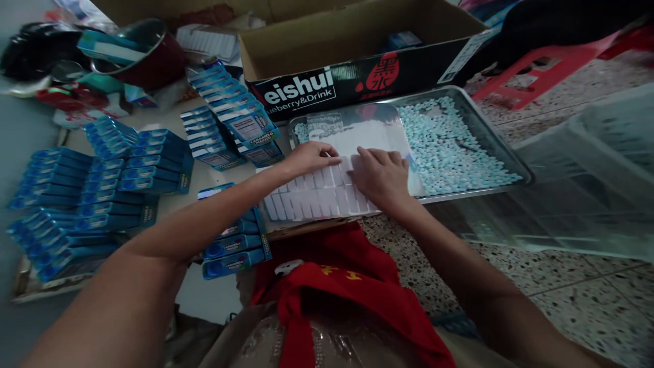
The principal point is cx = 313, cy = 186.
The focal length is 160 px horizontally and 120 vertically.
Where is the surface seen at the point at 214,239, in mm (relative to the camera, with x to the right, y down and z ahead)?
(-183, 131, 302)

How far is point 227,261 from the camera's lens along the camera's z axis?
0.281m

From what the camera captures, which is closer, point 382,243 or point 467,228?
point 467,228

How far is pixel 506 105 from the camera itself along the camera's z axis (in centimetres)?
129.9

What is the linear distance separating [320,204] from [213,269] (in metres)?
0.240

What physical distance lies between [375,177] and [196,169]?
507 mm

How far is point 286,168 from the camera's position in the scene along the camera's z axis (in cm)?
25.4

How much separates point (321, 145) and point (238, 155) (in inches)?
9.54

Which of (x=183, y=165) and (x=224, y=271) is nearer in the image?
(x=224, y=271)

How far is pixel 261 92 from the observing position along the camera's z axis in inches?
15.19

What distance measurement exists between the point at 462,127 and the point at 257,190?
0.555m

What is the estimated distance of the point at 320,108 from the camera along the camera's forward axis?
46.9 cm

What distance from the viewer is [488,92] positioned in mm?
1358

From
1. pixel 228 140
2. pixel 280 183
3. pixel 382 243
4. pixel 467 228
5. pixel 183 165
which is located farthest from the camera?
pixel 382 243

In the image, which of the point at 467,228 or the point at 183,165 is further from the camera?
the point at 467,228

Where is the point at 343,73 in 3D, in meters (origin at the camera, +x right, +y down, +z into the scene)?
(0.068, -0.346, 0.379)

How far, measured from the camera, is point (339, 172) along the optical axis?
34.4 centimetres

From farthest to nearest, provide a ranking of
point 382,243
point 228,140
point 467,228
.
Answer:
point 382,243 > point 467,228 > point 228,140

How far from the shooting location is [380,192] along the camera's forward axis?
27.1 cm

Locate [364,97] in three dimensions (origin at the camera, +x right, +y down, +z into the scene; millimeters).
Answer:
(139, -320, 446)

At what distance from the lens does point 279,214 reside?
1.198ft

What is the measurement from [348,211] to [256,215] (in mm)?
208

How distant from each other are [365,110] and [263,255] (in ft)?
1.798
